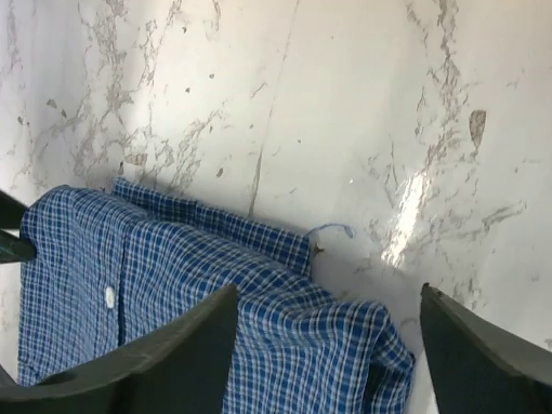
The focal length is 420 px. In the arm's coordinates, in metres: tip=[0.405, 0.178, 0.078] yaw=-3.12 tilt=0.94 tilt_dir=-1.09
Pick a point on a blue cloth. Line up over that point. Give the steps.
Blue cloth: pixel (317, 392)
Spot straight below the gripper: (399, 275)
Offset right in the image ~ -0.021 m
Offset up in the image ~ -0.048 m
Image right, in the arm's axes = (cos(yaw), sin(yaw)) = (cos(-3.12), sin(-3.12)) = (-1.000, -0.022)
Image up, in the arm's axes = (-sin(yaw), cos(yaw)) = (0.022, -1.000)
Move = offset right * image right + offset up * image up = -0.021 * (-1.000, -0.022) + (-0.048) * (0.022, -1.000) = (0.020, 0.048) m
Goal = tip + move = (0.405, 0.178) + (0.020, 0.048) = (0.425, 0.226) m
Distance to move = sqrt(0.020**2 + 0.048**2) = 0.052 m
Lined up to begin with (within 0.02 m)? 0.052 >= 0.02, so no
